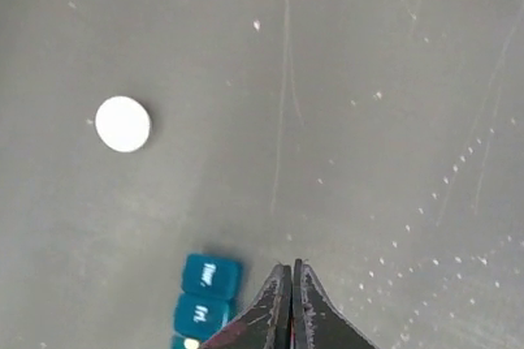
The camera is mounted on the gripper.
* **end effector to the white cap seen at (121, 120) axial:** 24.0 cm
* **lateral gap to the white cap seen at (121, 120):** 14.6 cm left
